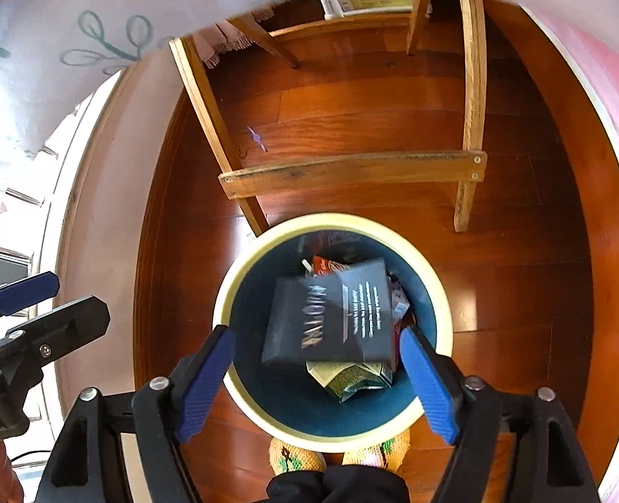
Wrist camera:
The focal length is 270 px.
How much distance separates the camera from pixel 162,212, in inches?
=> Around 25.2 inches.
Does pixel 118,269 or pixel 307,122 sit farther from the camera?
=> Pixel 307,122.
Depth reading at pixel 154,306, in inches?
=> Around 23.6 inches.
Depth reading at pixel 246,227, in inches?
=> Around 23.1 inches.
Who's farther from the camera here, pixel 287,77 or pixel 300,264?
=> Pixel 287,77.
